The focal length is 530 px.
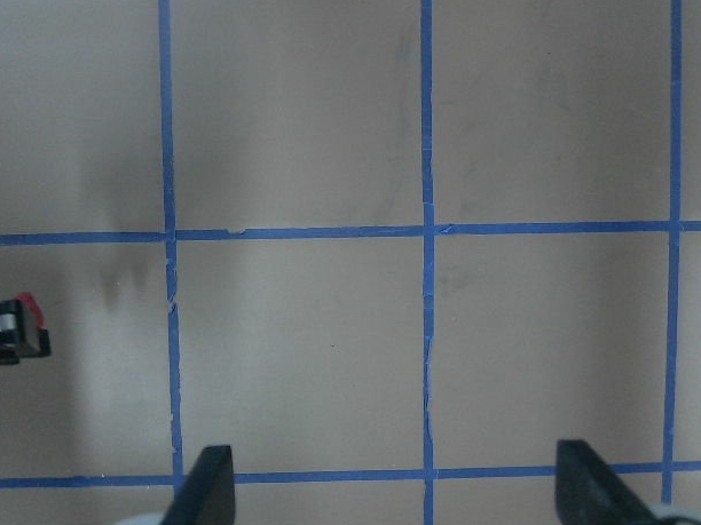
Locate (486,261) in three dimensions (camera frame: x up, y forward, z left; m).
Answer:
(0.001, 0.508, -0.130)

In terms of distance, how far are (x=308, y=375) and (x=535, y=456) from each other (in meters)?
0.237

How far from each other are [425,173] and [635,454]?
13.65 inches

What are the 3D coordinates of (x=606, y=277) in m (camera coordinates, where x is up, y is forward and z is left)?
(-0.014, 0.511, -0.246)

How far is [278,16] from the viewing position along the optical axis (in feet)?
1.607

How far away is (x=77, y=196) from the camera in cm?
49.7

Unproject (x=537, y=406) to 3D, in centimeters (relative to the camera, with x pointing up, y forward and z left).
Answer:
(-14.1, 51.8, -18.3)

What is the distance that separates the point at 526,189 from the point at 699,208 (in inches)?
6.65

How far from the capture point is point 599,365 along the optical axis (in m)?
0.517

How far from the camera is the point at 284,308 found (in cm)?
50.7

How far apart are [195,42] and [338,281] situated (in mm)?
258

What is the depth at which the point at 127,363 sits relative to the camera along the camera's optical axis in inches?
19.99

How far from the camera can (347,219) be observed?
503 millimetres

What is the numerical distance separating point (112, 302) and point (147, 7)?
10.85 inches

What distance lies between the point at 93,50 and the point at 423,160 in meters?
0.321

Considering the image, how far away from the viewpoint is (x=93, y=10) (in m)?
0.487

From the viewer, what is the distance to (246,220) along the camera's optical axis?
501 mm

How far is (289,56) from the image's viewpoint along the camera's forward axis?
492 mm
